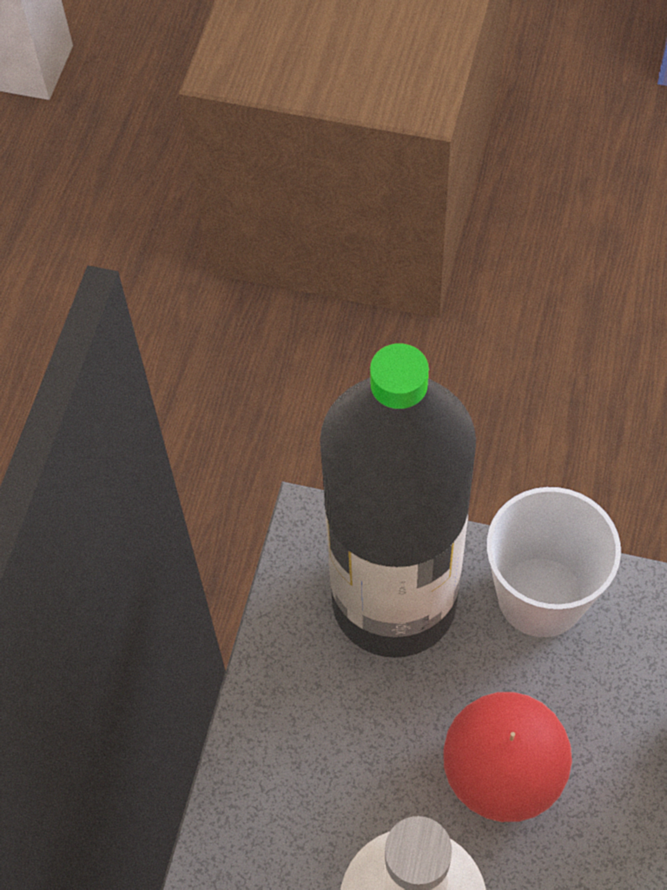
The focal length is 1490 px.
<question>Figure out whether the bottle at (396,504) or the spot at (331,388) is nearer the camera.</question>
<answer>the bottle at (396,504)</answer>
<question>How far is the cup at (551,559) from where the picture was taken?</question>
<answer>about 105.2 centimetres</answer>
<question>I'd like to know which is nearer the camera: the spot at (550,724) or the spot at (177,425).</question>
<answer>the spot at (550,724)</answer>
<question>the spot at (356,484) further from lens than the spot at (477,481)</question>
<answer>no</answer>
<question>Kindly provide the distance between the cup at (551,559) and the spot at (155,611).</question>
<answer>about 33.1 centimetres</answer>
